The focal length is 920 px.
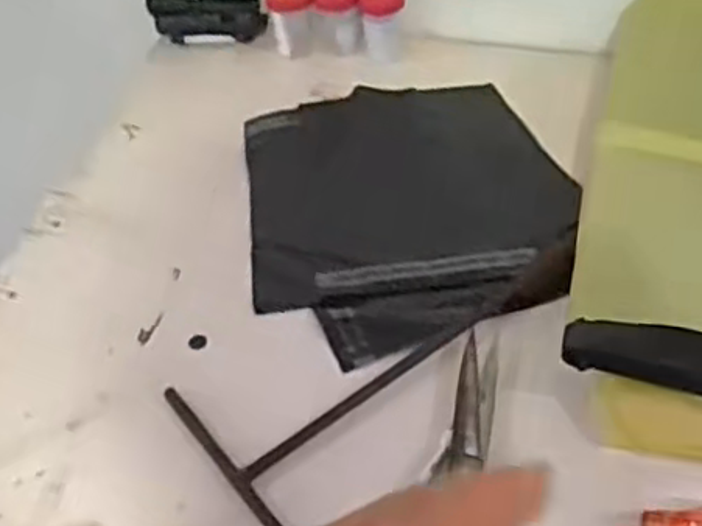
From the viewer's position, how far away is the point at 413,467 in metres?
0.589

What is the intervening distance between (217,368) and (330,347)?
0.082 meters

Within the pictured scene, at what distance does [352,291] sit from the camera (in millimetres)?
694

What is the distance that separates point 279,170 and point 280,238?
0.073m

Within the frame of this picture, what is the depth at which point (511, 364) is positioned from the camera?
2.088ft

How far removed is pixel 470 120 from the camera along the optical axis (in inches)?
31.98

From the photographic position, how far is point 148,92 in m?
0.886

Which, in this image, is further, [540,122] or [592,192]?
[540,122]

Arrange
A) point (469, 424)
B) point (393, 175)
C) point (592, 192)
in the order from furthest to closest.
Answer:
1. point (393, 175)
2. point (592, 192)
3. point (469, 424)

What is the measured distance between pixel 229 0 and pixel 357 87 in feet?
0.661

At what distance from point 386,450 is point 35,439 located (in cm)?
25.0

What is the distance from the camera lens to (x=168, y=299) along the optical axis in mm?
706

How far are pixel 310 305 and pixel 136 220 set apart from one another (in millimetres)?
183

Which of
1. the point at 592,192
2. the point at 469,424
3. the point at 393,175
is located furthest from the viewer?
the point at 393,175

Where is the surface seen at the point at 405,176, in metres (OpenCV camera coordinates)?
(0.045, -0.072, 0.765)

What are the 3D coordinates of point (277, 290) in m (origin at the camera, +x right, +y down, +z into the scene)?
(-0.056, 0.021, 0.700)

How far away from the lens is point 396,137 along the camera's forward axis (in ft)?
2.599

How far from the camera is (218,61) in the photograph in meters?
0.906

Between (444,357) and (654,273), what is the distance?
15.3 cm

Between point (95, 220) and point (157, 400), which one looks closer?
point (157, 400)

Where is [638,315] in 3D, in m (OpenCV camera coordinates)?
(0.186, 0.034, 0.593)

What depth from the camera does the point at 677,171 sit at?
684mm

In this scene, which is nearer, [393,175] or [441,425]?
[441,425]
